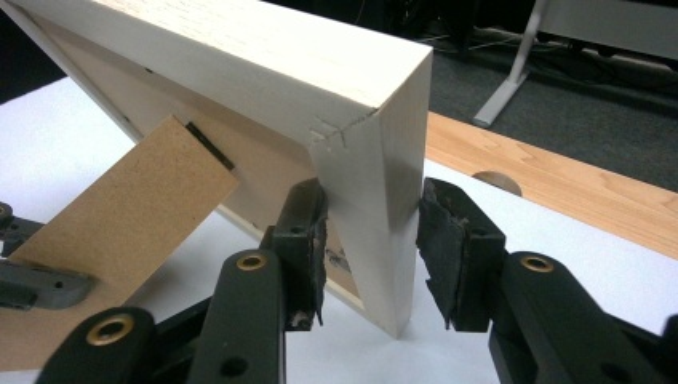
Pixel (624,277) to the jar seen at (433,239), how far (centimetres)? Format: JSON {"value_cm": null}
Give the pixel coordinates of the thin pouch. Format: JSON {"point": null}
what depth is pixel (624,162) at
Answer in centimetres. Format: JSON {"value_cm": 119.3}
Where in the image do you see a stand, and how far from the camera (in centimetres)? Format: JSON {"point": [120, 216], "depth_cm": 17.5}
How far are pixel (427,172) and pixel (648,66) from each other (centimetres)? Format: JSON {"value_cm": 187.7}
